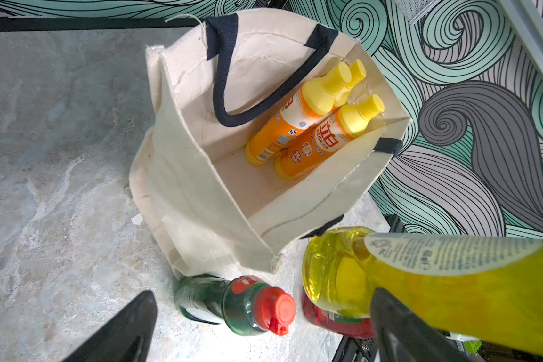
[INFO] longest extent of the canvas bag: 0.41 m
